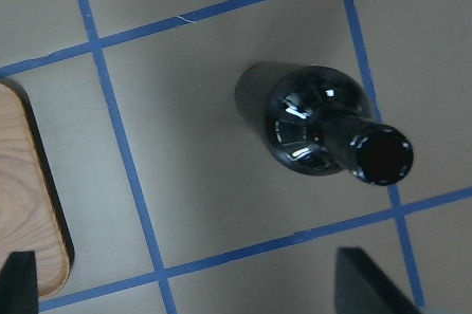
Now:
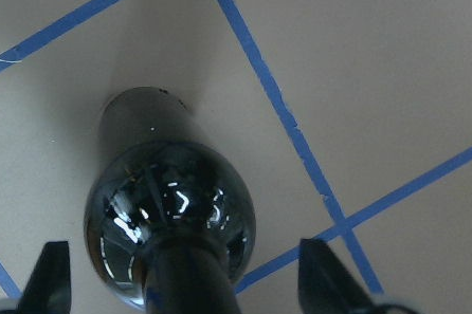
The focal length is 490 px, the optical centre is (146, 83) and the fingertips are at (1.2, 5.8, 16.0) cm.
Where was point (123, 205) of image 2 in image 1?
[294, 99]
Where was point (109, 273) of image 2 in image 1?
[279, 140]
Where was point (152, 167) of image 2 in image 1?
[313, 80]
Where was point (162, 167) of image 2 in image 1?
[320, 80]
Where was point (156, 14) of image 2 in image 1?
[300, 12]
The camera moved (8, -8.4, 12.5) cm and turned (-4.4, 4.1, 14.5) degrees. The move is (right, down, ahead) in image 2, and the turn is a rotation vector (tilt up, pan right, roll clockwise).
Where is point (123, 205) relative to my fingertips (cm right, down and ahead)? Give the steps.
Match in image 1: (294, 99)
Lens distortion: small
Without the rotation = (294, 99) rotated by (4.4, -4.1, -14.5) degrees = (252, 29)
Shift in y = 29 − 205 = -176 px
Pixels from centre = 29 − 83 = -54 px
Depth = (focal length × move down − pixels from centre × move ahead) / shift = (490 × (-8.4) − (-54) × 12.5) / (-176) = (-4116 − (-675)) / (-176) = -3441 / (-176) = 19.6 cm
Right of the camera = (x − centre x) × depth / focal length = (123 − 146) × 19.6 / 490 = -0.9 cm
Down from the camera = (y − centre y) × depth / focal length = (205 − 83) × 19.6 / 490 = 4.9 cm
From the fingertips = (right, down, depth) − fingertips = (-0.9, 4.9, 19.6) − (1.2, 5.8, 16.0) = (-2.1, -0.9, 3.6) cm
If I closed now, would that point be between the fingertips? no
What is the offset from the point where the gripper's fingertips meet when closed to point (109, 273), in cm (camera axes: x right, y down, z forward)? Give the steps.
Match in image 1: (279, 140)
Lens distortion: small
Without the rotation = (279, 140) rotated by (4.4, -4.1, -14.5) degrees = (247, 72)
Shift in y = 72 − 273 = -201 px
Pixels from centre = 72 − 83 = -11 px
Depth = (focal length × move down − pixels from centre × move ahead) / shift = (490 × (-8.4) − (-11) × 12.5) / (-201) = (-4116 − (-137.5)) / (-201) = -3978.5 / (-201) = 19.8 cm
Right of the camera = (x − centre x) × depth / focal length = (109 − 146) × 19.8 / 490 = -1.5 cm
Down from the camera = (y − centre y) × depth / focal length = (273 − 83) × 19.8 / 490 = 7.7 cm
From the fingertips = (right, down, depth) − fingertips = (-1.5, 7.7, 19.8) − (1.2, 5.8, 16.0) = (-2.7, 1.9, 3.8) cm
If I closed now, would that point be between the fingertips? no
